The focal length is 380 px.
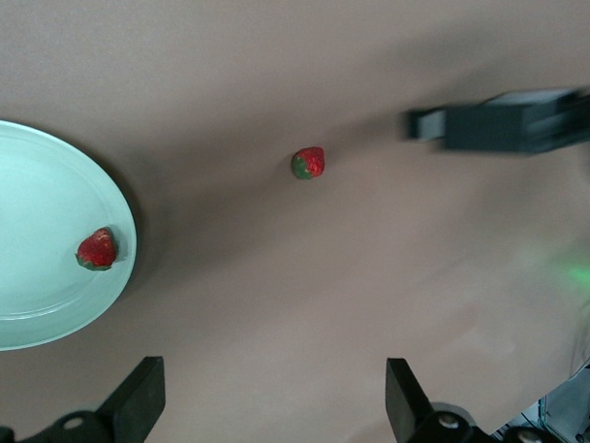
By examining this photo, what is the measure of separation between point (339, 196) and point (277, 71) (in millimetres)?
154

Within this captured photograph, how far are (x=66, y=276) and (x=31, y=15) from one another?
215 mm

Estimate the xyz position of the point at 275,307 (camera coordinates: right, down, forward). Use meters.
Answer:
(-0.023, 0.104, 0.455)

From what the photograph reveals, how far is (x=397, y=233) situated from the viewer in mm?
490

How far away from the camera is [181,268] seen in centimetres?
39.3

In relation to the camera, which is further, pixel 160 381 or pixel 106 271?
pixel 106 271

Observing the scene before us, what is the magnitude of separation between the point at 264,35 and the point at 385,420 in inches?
23.39

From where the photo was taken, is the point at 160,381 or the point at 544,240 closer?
the point at 160,381

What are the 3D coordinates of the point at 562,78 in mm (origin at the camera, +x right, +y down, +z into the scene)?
(368, -198, 508)

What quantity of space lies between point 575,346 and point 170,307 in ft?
2.79

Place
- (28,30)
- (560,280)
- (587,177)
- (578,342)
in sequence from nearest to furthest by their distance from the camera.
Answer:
(28,30)
(587,177)
(560,280)
(578,342)

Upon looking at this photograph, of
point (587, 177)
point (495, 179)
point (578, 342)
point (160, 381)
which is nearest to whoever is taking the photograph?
point (160, 381)

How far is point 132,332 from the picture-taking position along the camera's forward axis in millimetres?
395

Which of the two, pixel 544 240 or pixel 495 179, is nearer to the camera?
pixel 495 179

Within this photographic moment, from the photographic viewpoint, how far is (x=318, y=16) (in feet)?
1.18

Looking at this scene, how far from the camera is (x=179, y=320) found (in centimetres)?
41.2

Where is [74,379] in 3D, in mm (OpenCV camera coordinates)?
(-229, 164, 388)

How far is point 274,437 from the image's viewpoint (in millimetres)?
528

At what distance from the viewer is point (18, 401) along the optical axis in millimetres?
375

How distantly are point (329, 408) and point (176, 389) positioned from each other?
0.774 ft

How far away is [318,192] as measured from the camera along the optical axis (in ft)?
1.39

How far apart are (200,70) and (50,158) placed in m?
0.14

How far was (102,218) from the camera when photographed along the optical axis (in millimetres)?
340
